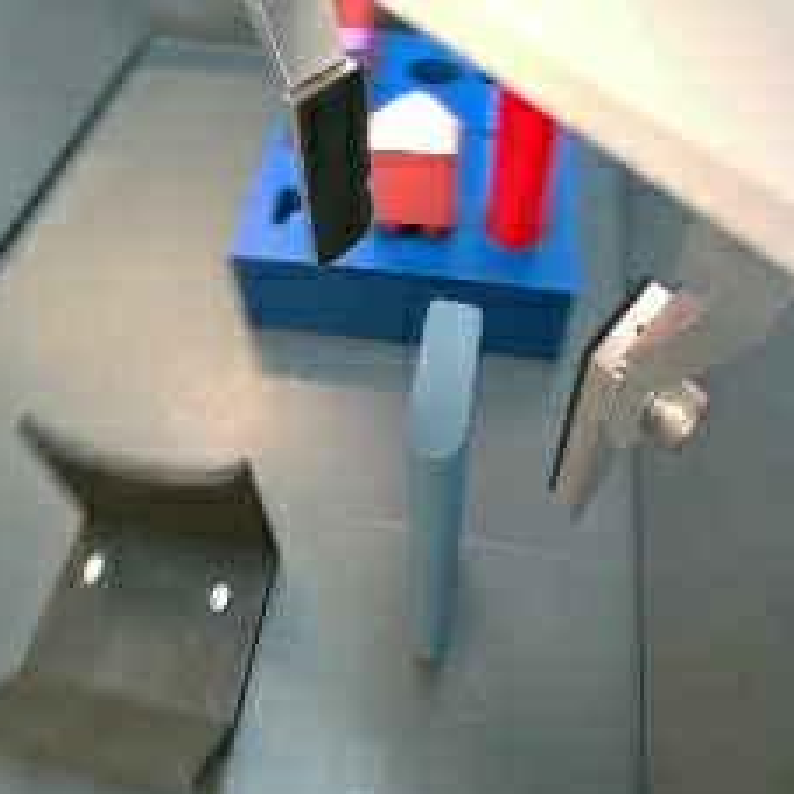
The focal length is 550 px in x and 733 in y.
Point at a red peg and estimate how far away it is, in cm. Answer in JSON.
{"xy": [522, 155], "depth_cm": 32.0}
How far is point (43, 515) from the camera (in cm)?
33.3
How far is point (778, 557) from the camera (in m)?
0.254
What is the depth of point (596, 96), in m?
0.079
